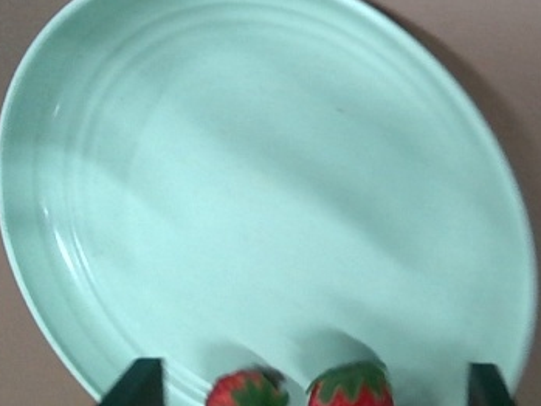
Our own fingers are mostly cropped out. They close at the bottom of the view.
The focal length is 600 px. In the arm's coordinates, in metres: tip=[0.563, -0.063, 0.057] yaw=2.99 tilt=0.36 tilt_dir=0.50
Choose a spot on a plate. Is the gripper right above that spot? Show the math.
Plate: at (258, 188)
Going straight down, the gripper lands at: (371, 300)
Offset right in the picture ~ -0.042 m
Offset up in the picture ~ 0.039 m
Picture right, in the arm's axes = (cos(yaw), sin(yaw)) = (cos(2.99), sin(2.99)) = (-0.989, 0.151)
Picture up, in the arm's axes = (-sin(yaw), cos(yaw)) = (-0.151, -0.989)
Move = offset right * picture right + offset up * picture up = -0.042 * (-0.989, 0.151) + 0.039 * (-0.151, -0.989) = (0.036, -0.045) m
New position = tip + move = (0.563, -0.063) + (0.036, -0.045) = (0.599, -0.108) m
Length of the move = sqrt(0.036**2 + (-0.045)**2) = 0.058 m
Lined up (within 0.02 m)? 0.058 >= 0.02, so no
